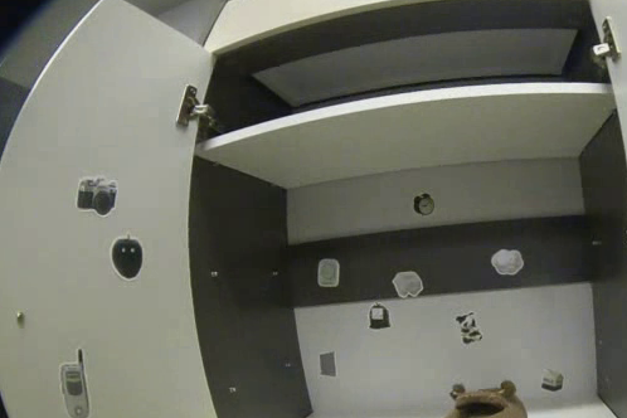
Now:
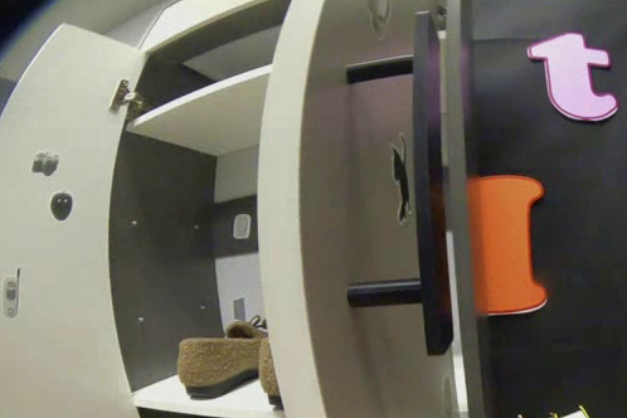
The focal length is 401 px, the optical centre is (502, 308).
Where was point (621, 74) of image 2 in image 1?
out of view
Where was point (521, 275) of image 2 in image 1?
hidden
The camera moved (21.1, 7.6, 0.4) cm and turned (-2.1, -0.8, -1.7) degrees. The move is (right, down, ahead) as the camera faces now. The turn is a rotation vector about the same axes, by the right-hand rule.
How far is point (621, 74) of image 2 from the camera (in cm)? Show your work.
In image 1: out of view, so can't triangulate
Depth ≈ 80.3 cm
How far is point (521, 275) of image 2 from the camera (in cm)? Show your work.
In image 1: hidden, so can't triangulate
Depth ≈ 79.3 cm
